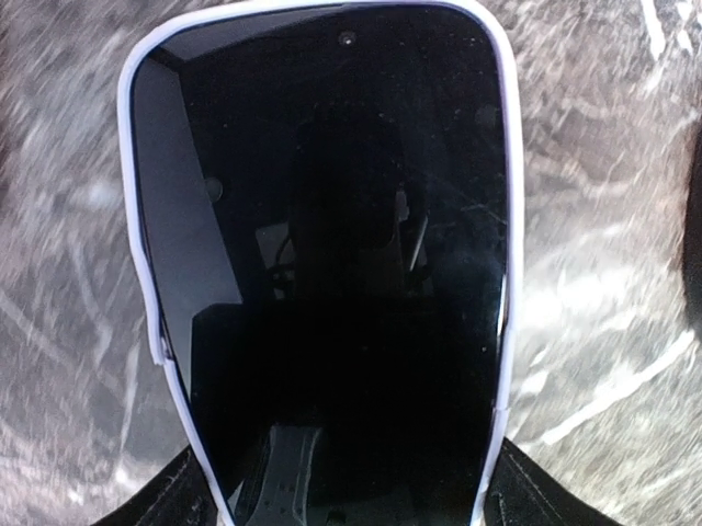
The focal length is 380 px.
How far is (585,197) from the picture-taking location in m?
0.076

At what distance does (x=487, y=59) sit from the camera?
0.062 m

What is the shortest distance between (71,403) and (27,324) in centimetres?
2.9

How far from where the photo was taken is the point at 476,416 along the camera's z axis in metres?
0.082

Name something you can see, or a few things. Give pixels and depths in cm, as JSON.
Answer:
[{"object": "white-cased phone", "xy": [329, 252], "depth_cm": 7.2}]

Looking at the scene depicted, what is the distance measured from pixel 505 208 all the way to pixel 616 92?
0.152ft

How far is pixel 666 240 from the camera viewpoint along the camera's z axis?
78 mm

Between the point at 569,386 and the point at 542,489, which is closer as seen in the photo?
the point at 542,489

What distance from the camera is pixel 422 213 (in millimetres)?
70

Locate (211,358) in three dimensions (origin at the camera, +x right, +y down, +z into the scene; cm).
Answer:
(-2.9, 2.0, 7.7)

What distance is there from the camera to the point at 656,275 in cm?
8.1

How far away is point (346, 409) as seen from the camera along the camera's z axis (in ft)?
0.261

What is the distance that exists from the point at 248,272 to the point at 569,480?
0.425ft

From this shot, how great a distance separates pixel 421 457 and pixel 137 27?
0.123 meters

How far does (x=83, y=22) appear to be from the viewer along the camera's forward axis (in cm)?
6.4

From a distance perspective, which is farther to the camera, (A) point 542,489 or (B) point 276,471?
(B) point 276,471

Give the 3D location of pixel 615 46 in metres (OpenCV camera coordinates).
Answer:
(0.068, -0.054, 0.065)
